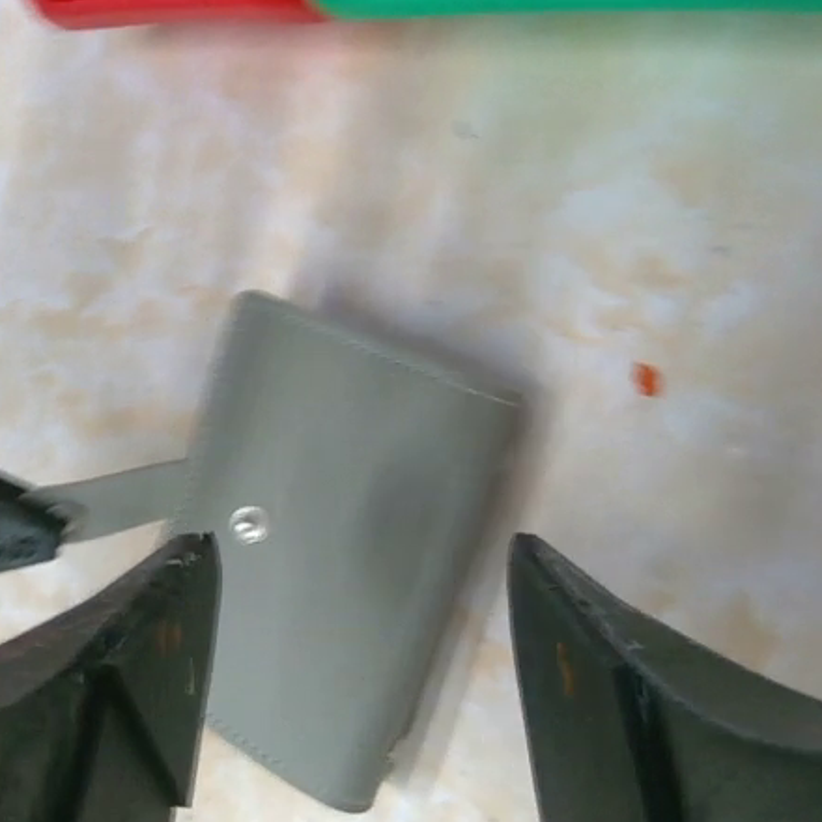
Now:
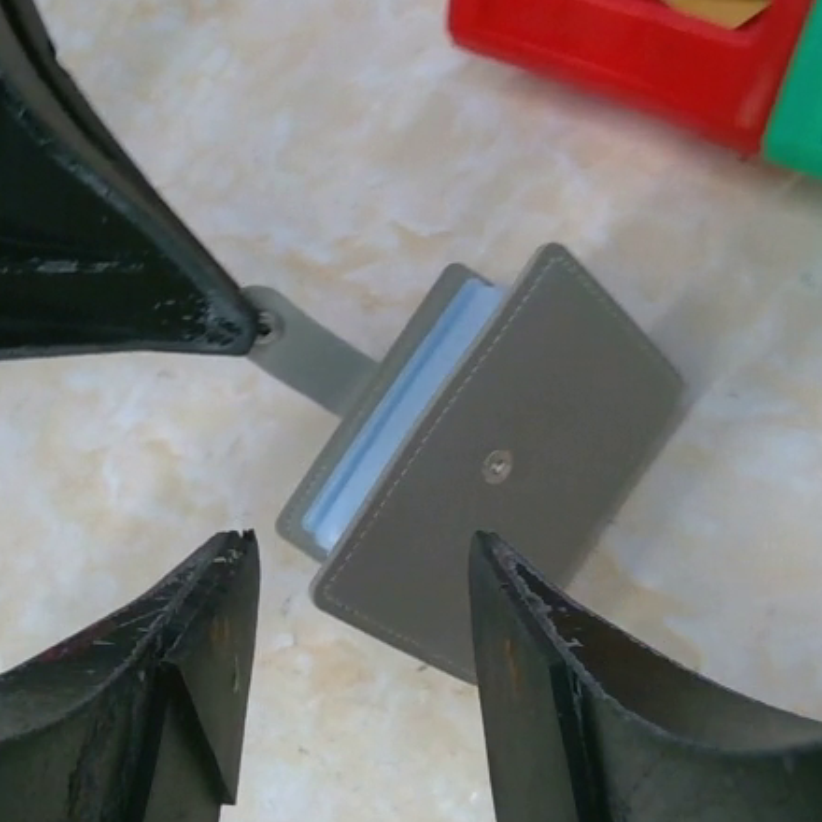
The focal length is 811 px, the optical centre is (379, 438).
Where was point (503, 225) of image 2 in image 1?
[186, 199]
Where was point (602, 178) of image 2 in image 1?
[252, 104]
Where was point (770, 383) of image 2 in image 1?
[462, 275]
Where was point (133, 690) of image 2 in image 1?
on the gripper
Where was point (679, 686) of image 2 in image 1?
on the gripper
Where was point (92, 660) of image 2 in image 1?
on the gripper
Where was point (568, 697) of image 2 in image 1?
on the gripper
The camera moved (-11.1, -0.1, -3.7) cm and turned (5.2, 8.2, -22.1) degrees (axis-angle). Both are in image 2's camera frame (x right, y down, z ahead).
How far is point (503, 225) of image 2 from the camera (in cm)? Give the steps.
Same point in image 1: (186, 199)
Lens distortion: small
With the camera's turn undone = (186, 199) rotated by (-5.2, -8.2, 22.1) degrees = (161, 191)
Disparity in x = 161 - 503 = -342 px
Pixels from centre = 161 - 379 = -218 px
Depth = (focal length × move right - pixels from centre × move ahead) / disparity = (811 × (-11.1) - (-218) × (-3.7)) / (-342) = (-9002.1 - 806.6) / (-342) = -9808.7 / (-342) = 28.7 cm
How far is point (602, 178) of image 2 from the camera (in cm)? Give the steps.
Same point in image 1: (252, 104)
Lens distortion: small
With the camera's turn undone = (252, 104) rotated by (-5.2, -8.2, 22.1) degrees = (261, 135)
Disparity in x = 261 - 602 = -341 px
Pixels from centre = 261 - 379 = -118 px
Depth = (focal length × move right - pixels from centre × move ahead) / disparity = (811 × (-11.1) - (-118) × (-3.7)) / (-341) = (-9002.1 - 436.6) / (-341) = -9438.7 / (-341) = 27.7 cm
